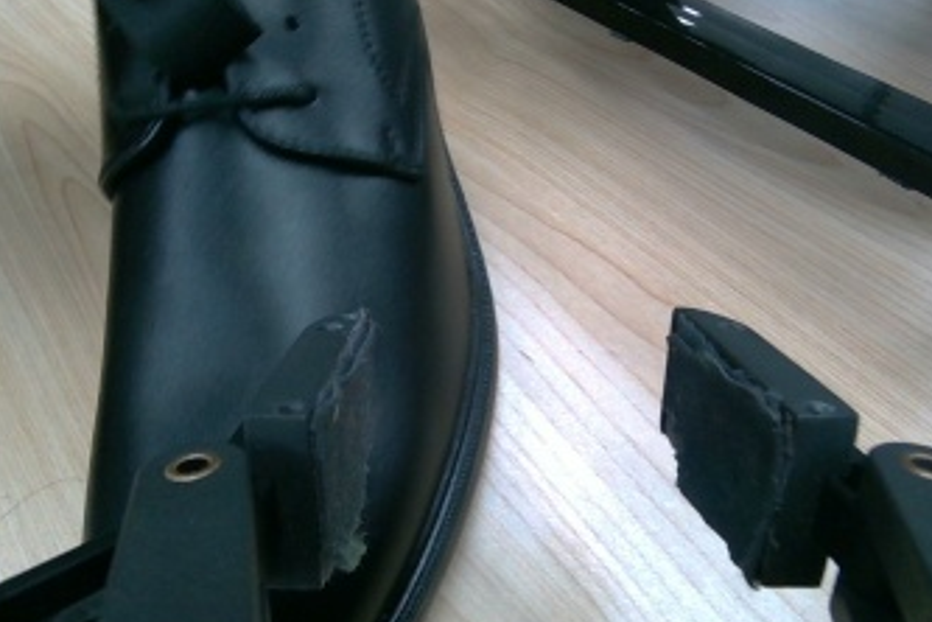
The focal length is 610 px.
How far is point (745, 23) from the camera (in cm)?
25.5
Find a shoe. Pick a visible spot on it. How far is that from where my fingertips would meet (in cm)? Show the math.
Where the fingertips would meet: pixel (519, 357), depth ≈ 11.2 cm
Shoe: pixel (292, 222), depth ≈ 13.9 cm
Forward = object depth - fingertip depth = 13.9 - 11.2 = 2.7 cm
Right of the fingertips ≈ -5.0 cm
Down from the fingertips ≈ -2.9 cm
Straight-line distance = √(forward² + right² + down²) = √(2.7² + (-5.0)² + (-2.9)²) = 6.4 cm
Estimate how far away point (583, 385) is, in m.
0.186
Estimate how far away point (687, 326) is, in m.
0.090
